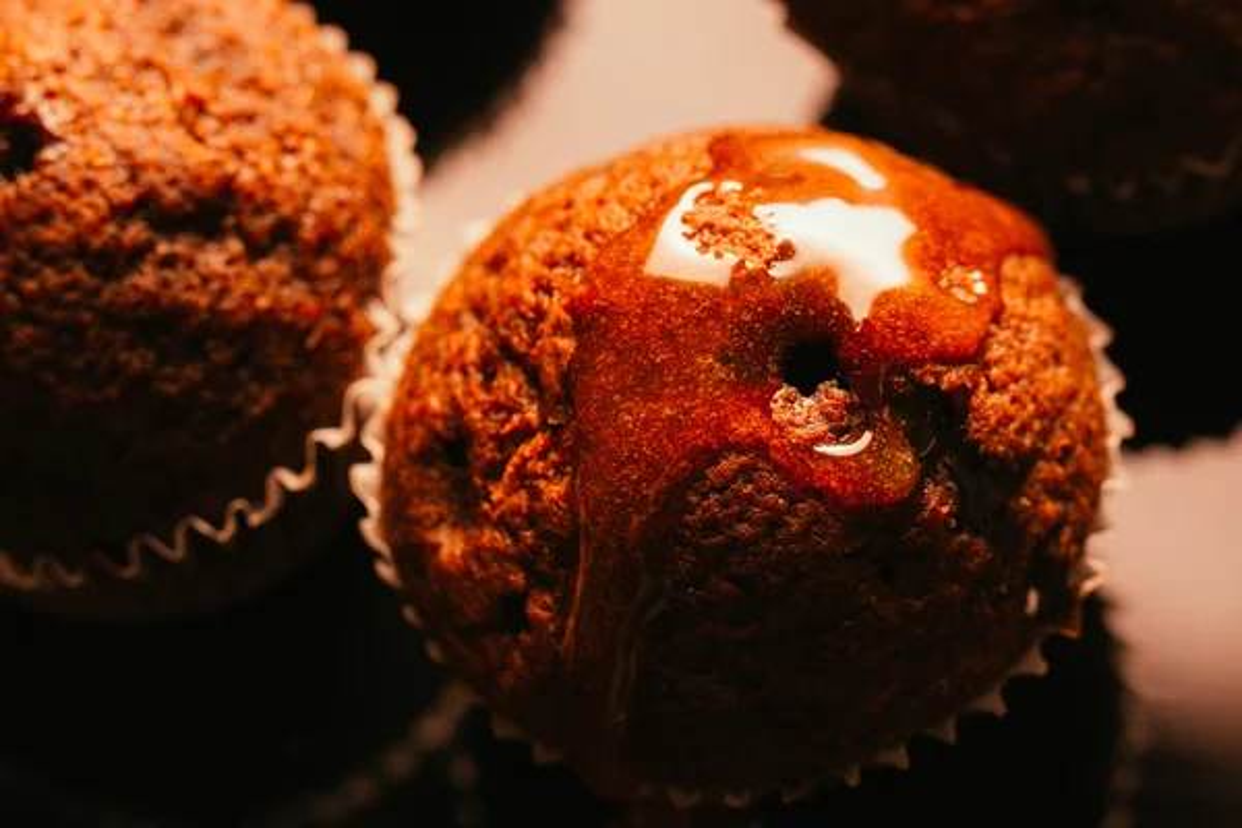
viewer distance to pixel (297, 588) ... 236 mm
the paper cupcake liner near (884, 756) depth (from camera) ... 192 mm
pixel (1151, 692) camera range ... 224 mm
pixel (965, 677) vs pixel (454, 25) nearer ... pixel (965, 677)
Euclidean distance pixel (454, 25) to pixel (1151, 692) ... 110 mm
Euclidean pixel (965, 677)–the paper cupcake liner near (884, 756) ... 11 mm
